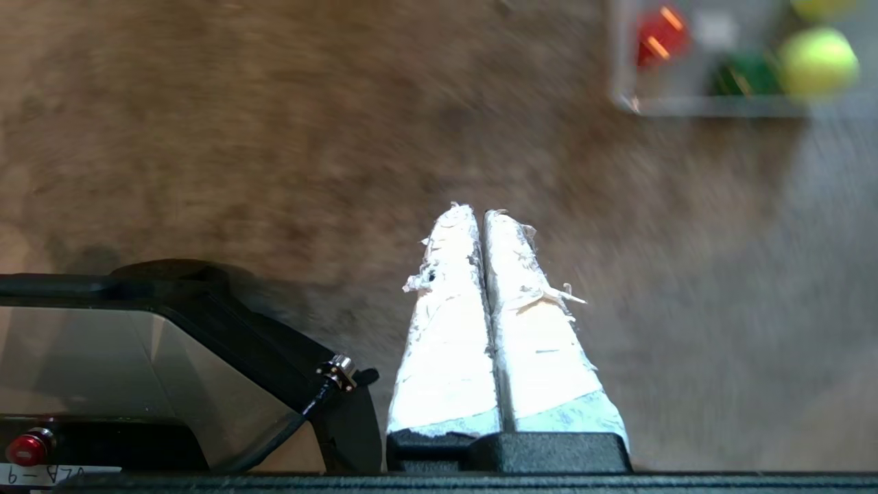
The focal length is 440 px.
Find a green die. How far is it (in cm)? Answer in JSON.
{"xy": [743, 74], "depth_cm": 46.3}
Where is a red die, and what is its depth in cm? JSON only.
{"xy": [660, 36], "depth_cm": 45.2}
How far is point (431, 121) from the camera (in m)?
0.530
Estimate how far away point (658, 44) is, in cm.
45.4
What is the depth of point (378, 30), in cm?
51.0
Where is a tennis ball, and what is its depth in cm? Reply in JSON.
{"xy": [816, 61], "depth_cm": 46.1}
